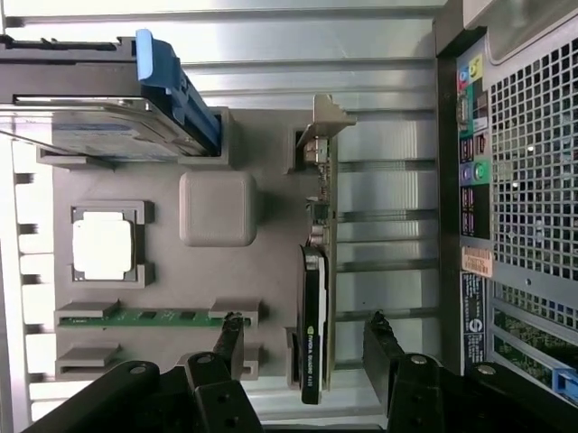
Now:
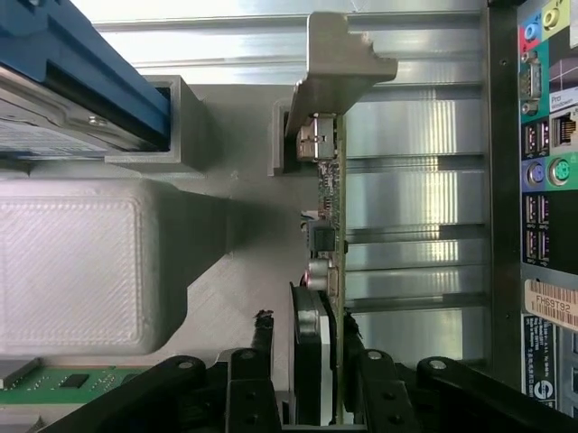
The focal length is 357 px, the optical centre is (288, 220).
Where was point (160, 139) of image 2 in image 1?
[214, 148]
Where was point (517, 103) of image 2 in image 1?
[456, 124]
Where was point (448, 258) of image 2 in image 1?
[411, 233]
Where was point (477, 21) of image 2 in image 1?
[431, 64]
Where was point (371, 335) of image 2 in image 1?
[356, 289]
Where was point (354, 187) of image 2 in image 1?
[343, 182]
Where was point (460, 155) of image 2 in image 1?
[419, 160]
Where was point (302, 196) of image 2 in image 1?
[306, 188]
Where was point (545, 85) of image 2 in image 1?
[470, 113]
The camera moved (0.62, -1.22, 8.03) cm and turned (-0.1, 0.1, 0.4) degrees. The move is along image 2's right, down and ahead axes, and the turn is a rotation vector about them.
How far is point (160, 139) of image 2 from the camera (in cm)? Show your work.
Match in image 1: (214, 148)
Lens distortion: small
Without the rotation = (214, 148) rotated by (0.1, -0.1, -0.4) degrees = (213, 148)
Shift in x = 213 − 160 = 53 px
Pixels from centre = 213 − 288 = -75 px
Depth = (focal length × move right − pixels from centre × move ahead) ÷ shift = (357 × 0.62 − (-75) × 8.03) ÷ 53 = (221.34 − (-602.25)) ÷ 53 = 823.59 ÷ 53 = 15.5 cm
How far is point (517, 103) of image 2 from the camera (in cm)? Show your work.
Match in image 1: (456, 124)
Lens distortion: small
Without the rotation = (456, 124) rotated by (0.1, -0.1, -0.4) degrees = (455, 122)
Shift in x = 455 − 517 = -62 px
Pixels from centre = 455 − 288 = 167 px
Depth = (focal length × move right − pixels from centre × move ahead) ÷ shift = (357 × 0.62 − 167 × 8.03) ÷ (-62) = (221.34 − 1341.01) ÷ (-62) = -1119.67 ÷ (-62) = 18.1 cm
